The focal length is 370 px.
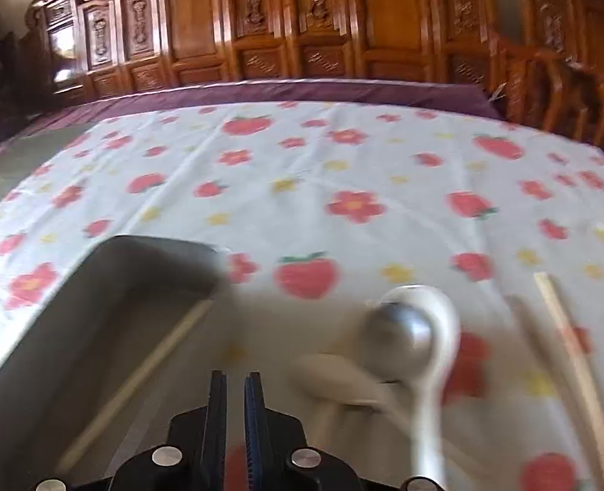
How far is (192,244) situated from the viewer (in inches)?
9.87

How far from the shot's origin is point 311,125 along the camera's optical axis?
540mm

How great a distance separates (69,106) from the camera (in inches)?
56.38

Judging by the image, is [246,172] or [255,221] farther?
[246,172]

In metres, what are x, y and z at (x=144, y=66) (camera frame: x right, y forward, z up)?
(-0.596, 1.287, 0.746)

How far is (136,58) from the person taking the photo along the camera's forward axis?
1.274 m

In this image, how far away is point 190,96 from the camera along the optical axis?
1.129 meters

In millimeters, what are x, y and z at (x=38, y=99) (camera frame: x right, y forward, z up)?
(-1277, 1445, 805)

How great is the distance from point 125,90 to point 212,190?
1272mm

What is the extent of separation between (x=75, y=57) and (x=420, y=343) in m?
1.803

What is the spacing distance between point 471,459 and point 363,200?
263mm

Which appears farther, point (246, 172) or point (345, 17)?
point (345, 17)

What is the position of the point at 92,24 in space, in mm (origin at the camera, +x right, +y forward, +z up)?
(-841, 1233, 1013)

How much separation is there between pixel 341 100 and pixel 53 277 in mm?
852

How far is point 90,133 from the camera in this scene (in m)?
0.657

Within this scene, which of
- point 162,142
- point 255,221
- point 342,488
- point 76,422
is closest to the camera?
point 342,488

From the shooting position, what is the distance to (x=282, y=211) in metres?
0.367

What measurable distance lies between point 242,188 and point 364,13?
38.85 inches

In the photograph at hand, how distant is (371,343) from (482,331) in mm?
87

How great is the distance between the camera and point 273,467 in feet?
0.241

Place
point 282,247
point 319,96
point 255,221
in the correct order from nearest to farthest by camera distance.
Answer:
point 282,247 → point 255,221 → point 319,96

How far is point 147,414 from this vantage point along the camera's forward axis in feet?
0.668

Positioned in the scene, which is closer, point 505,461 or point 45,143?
point 505,461
